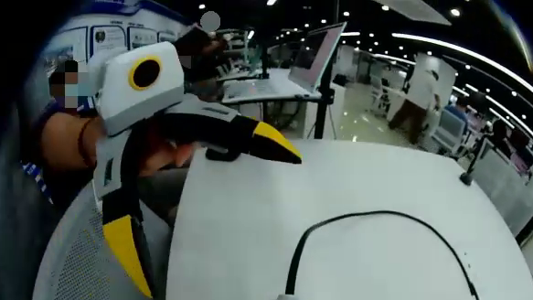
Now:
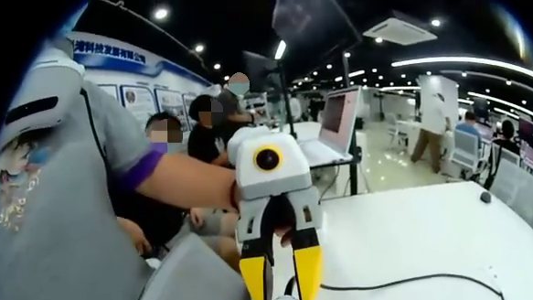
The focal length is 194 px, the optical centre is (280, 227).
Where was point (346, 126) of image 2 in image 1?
[319, 63]
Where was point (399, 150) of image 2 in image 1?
[378, 114]
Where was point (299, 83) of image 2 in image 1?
[287, 32]
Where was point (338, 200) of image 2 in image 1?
[296, 141]
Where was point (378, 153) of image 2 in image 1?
[356, 113]
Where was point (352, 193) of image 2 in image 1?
[315, 138]
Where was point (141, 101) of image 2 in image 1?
[111, 39]
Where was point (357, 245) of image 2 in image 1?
[308, 191]
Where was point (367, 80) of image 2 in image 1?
[360, 43]
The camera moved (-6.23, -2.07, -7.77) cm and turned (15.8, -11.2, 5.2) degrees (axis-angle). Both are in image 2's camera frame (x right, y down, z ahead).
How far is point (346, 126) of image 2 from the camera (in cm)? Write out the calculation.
Match in image 1: (319, 63)
Lens distortion: too large to triangulate
Depth: about 56.3 cm
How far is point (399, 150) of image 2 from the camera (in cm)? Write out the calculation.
Match in image 1: (378, 114)
Lens distortion: too large to triangulate
Depth: about 369.3 cm
